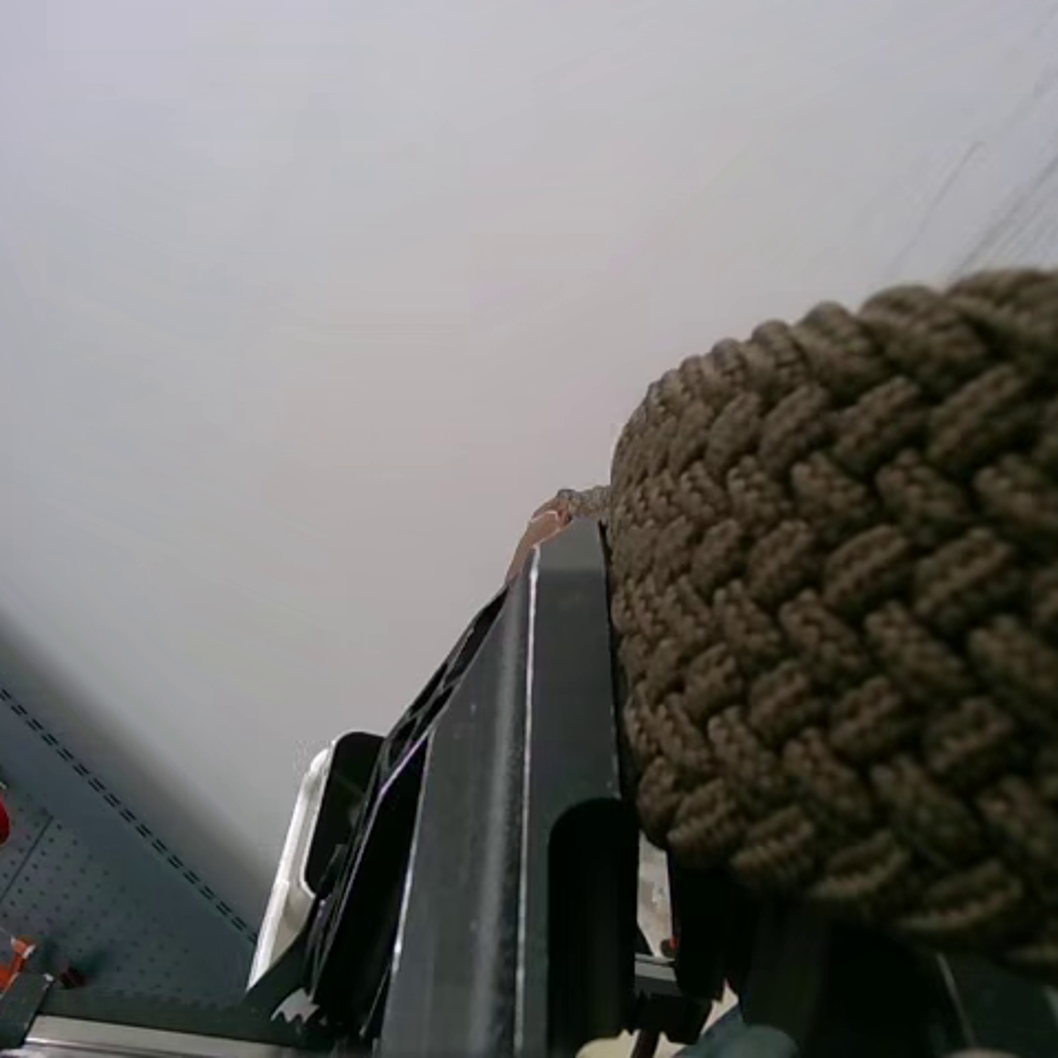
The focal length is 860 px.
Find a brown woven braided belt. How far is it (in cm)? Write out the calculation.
Position in the image: (966, 549)
Opposite edges: (962, 283), (962, 948)
Span in the image = 948 - 283 = 665 px
Actual span ≈ 4.7 cm
Distance from the camera = focal length × actual span / span in the image = 860 × 4.7 / 665 = 6.1 cm
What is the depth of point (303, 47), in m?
0.641
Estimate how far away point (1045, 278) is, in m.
0.060
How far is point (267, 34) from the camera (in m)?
0.644
